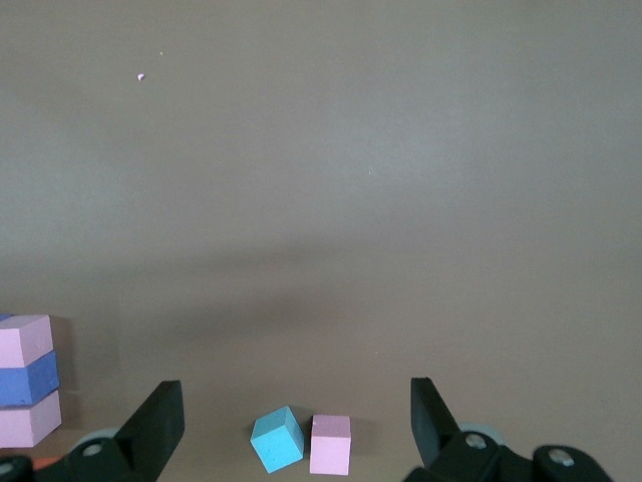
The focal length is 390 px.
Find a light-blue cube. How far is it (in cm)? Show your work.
Location: (278, 439)
Endpoints: (255, 450), (301, 428)
Size in pixels = √((301 − 255)² + (450 − 428)²) = 51 px
Actual size ≈ 7.9 cm
Distance = focal length × actual size ÷ size in pixels = 390 × 7.9 ÷ 51 = 60.4 cm
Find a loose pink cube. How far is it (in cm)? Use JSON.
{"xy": [329, 444], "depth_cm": 58.0}
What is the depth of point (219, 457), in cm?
64.9
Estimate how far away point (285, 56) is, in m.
0.56
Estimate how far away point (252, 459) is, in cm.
64.8
